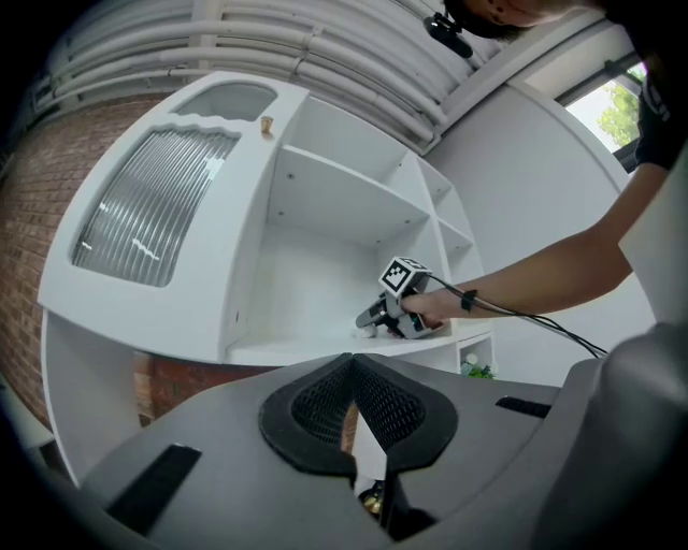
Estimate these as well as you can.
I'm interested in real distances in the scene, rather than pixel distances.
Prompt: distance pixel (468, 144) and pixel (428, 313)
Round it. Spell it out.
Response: one hundred thirty-five centimetres

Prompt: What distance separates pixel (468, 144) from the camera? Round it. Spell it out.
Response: eighty-two centimetres

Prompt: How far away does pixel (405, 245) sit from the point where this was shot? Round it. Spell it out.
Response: forty-seven centimetres

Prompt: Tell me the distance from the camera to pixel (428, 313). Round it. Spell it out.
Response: twenty-seven centimetres

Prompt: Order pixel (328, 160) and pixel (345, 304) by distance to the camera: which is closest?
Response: pixel (328, 160)

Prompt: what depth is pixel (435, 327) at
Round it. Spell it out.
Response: twenty-eight centimetres

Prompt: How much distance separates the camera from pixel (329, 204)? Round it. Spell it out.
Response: thirty-seven centimetres

